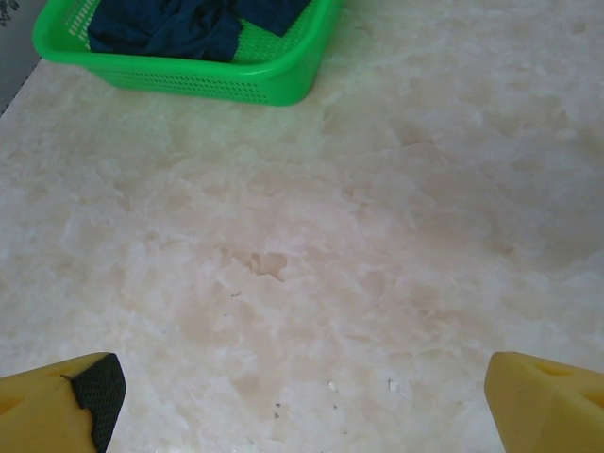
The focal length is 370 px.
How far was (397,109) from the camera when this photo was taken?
1.311 feet

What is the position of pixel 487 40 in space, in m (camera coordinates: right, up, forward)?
(0.203, 0.209, 0.402)

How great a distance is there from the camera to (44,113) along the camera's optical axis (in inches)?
21.44

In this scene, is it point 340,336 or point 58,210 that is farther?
point 58,210

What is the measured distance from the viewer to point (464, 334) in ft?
1.011

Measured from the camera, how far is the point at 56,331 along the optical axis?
16.02 inches

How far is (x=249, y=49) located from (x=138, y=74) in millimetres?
143

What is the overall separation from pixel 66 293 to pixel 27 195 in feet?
0.555

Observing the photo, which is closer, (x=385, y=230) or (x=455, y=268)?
(x=455, y=268)

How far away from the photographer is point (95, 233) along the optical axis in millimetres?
441

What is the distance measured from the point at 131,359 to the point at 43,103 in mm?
428

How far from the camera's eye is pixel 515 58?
1.268 feet

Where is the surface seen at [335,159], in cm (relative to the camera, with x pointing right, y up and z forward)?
(3.6, 7.6, 39.7)

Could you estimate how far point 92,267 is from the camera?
0.425 m

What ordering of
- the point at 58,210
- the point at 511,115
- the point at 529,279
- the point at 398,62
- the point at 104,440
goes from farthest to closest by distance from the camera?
the point at 58,210 > the point at 398,62 > the point at 511,115 > the point at 529,279 > the point at 104,440

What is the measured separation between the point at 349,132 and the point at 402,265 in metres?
0.158

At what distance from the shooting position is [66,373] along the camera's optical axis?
7.9cm

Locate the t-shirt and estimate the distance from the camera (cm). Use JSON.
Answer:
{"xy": [179, 28], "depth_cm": 47.3}
